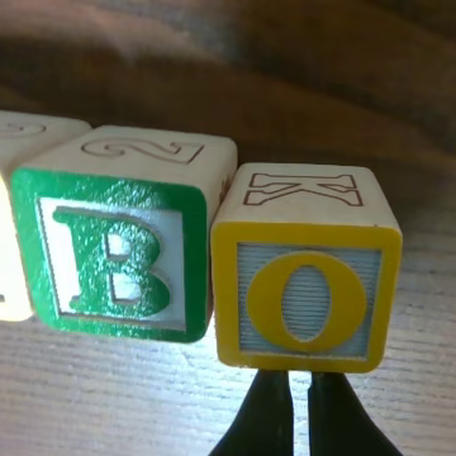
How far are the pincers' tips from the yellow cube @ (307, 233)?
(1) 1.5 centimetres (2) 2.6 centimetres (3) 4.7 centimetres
(3) 4.7 centimetres

